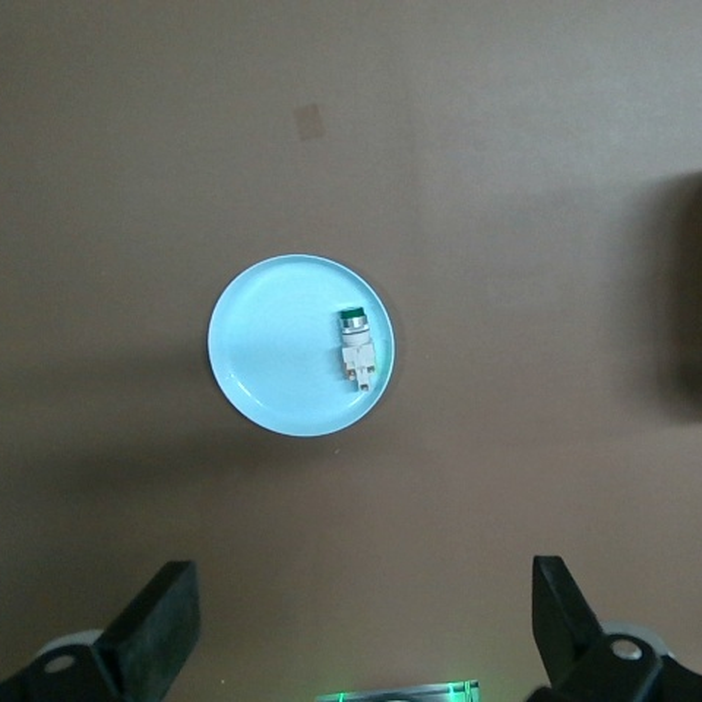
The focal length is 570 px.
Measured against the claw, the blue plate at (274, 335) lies left.
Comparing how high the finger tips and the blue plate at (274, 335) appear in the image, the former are lower.
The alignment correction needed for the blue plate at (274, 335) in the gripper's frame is 0.121 m to the left and 0.048 m up.
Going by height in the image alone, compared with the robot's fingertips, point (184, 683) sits lower.
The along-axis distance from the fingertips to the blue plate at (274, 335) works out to 0.413 m.
